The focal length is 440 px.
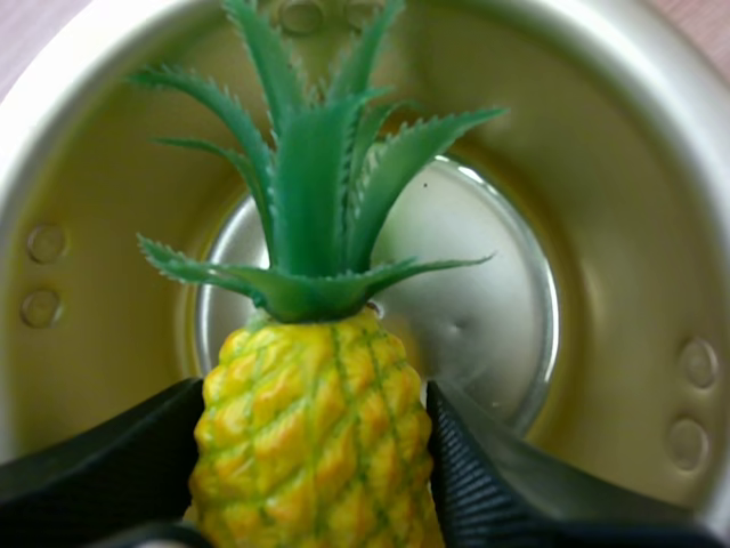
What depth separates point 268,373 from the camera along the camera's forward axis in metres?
0.089

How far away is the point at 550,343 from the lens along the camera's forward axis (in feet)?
0.447

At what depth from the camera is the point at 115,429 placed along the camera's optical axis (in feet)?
0.271

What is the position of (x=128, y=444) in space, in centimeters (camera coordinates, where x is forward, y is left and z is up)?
(8.0, 4.4, -3.0)

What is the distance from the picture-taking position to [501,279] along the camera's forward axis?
5.45 inches

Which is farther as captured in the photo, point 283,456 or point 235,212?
point 235,212

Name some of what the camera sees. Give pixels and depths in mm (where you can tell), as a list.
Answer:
- yellow pineapple [315,434]: 83 mm
- open gold pot [616,230]

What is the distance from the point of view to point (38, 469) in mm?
68

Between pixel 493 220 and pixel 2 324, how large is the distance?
0.135 meters

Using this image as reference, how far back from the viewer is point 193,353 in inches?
6.06

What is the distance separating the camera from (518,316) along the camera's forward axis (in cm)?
13.8

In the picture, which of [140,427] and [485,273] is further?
[485,273]

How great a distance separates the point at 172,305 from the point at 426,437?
99 mm

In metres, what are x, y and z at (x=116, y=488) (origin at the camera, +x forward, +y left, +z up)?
(0.077, 0.044, -0.037)

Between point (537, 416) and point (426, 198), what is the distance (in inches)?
3.02

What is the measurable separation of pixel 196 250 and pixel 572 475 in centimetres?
12.9

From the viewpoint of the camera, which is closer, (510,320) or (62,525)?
(62,525)

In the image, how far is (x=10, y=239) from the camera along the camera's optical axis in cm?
10.8
